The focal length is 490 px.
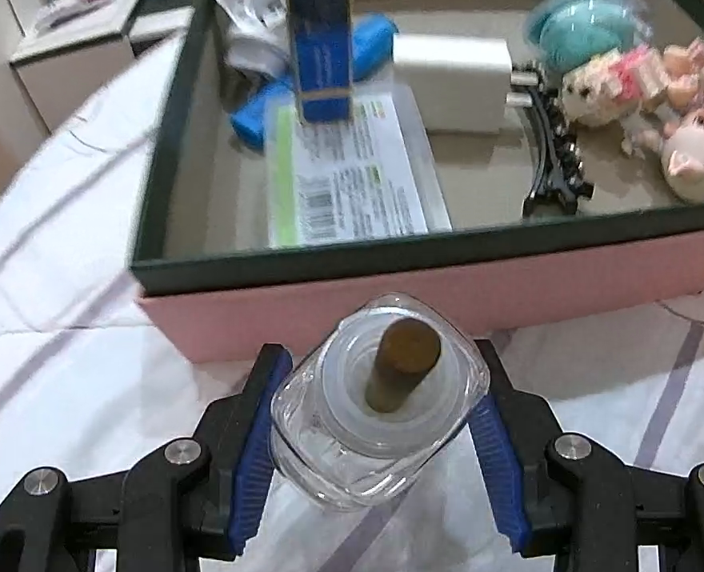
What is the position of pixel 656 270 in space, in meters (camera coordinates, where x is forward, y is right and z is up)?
(0.143, 0.102, 0.003)

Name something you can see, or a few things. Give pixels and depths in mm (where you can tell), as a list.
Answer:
- glass jar (380, 411)
- box (464, 271): 128 mm

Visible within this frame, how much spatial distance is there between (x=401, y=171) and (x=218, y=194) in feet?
0.260

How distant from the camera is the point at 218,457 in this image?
0.265ft

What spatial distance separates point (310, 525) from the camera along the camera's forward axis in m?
0.136

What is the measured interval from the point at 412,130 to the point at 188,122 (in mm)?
84

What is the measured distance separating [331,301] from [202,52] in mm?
137

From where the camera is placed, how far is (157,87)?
0.244m

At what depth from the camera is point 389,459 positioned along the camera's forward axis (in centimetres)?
10.2

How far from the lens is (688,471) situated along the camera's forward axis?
0.437 ft

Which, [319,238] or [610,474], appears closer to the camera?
[610,474]

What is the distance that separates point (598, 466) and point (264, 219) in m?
0.151

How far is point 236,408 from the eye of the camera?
0.095 meters

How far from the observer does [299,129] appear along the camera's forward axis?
0.169 meters

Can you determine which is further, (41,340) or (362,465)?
(41,340)

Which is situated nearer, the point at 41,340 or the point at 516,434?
the point at 516,434

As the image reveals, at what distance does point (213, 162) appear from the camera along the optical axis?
7.81 inches

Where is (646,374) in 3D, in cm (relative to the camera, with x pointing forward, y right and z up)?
(15.3, 10.4, -3.4)
